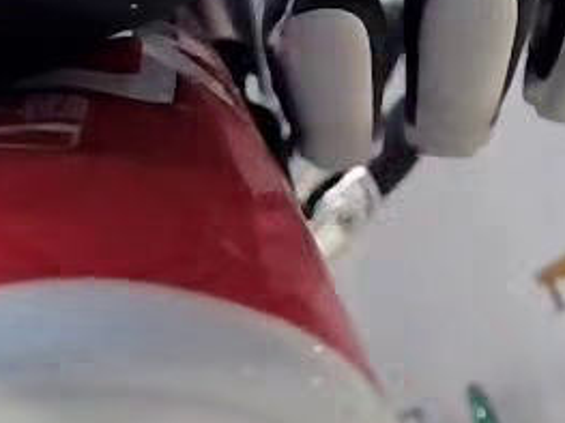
- Tell me the distance between the camera and pixel (510, 318). I need it in cm. Use a full sentence.
- The z-distance from the camera to pixel (510, 318) is 112.6 centimetres.
- How much distance separates the camera from pixel (241, 387) in cm? Use a full sentence.
- The range from the camera to pixel (241, 387) is 5.4 centimetres.
- In this picture, how far from the camera is pixel (310, 31) in cm? Use a full sentence.
- Pixel (310, 31) lies at roughly 8.8 centimetres from the camera.
